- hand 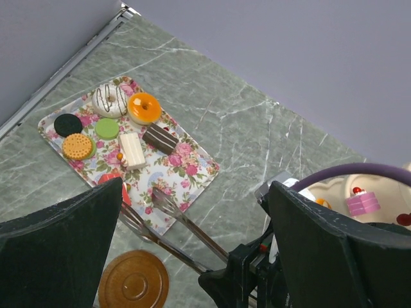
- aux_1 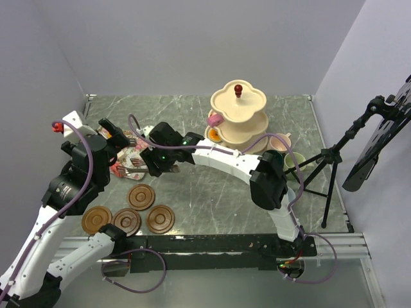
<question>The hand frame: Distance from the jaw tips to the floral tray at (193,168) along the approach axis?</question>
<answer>9.1 inches</answer>
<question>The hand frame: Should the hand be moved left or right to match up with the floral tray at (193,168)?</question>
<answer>left</answer>
